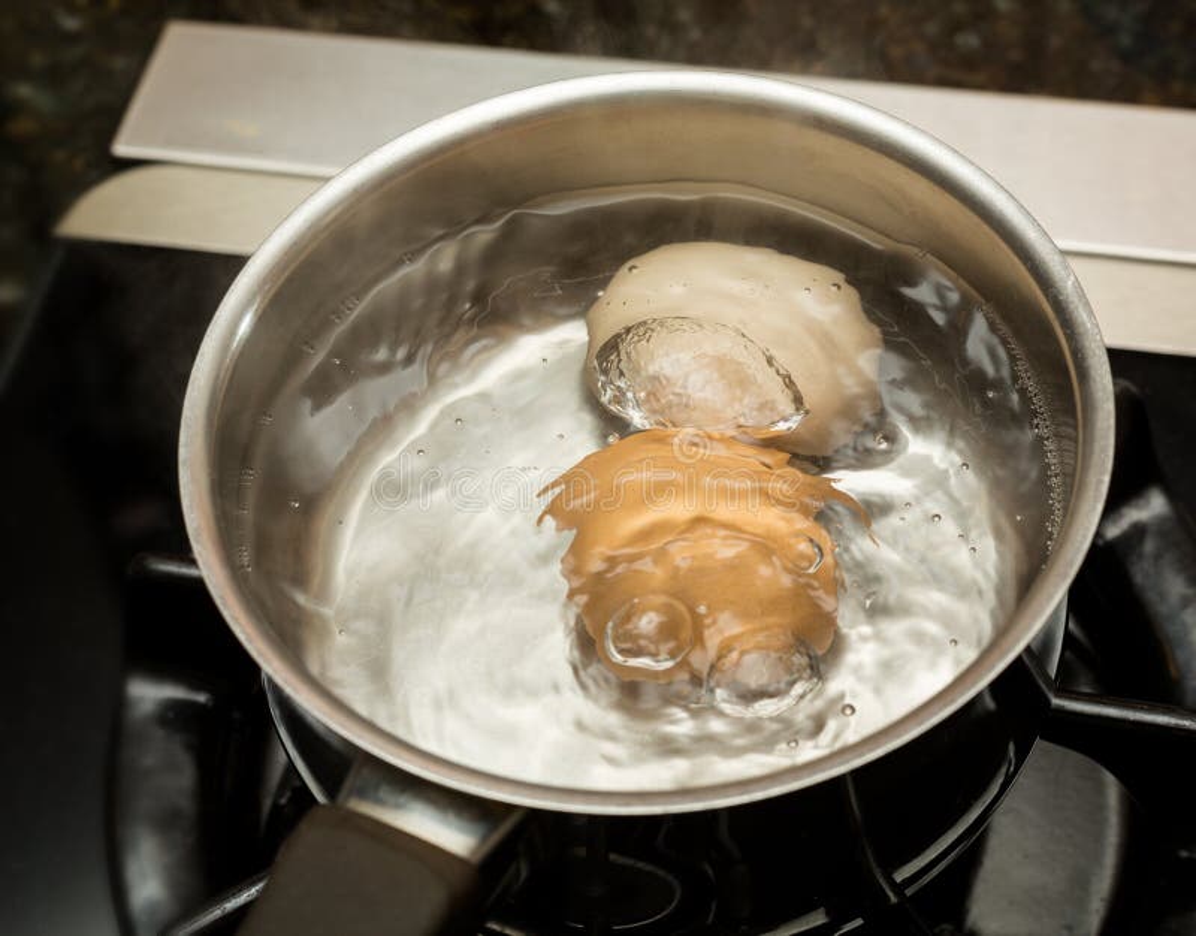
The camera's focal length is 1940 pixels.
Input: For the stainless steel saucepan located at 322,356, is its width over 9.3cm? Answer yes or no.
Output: Yes.
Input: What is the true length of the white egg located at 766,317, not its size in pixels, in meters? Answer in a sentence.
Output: The physical length of the white egg located at 766,317 comes to roughly 0.054m.
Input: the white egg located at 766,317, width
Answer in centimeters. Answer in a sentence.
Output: Edge to edge, the white egg located at 766,317 spans 3.6cm.
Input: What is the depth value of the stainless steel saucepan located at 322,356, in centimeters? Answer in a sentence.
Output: The z-distance from the camera to the stainless steel saucepan located at 322,356 is 36.6cm.
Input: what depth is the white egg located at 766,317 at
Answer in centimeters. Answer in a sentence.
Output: From the viewpoint of this photo, the white egg located at 766,317 is 37.3cm away.
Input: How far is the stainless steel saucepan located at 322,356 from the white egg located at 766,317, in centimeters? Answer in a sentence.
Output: Measured in 3D, the distance from the stainless steel saucepan located at 322,356 to the white egg located at 766,317 is 8.5cm.
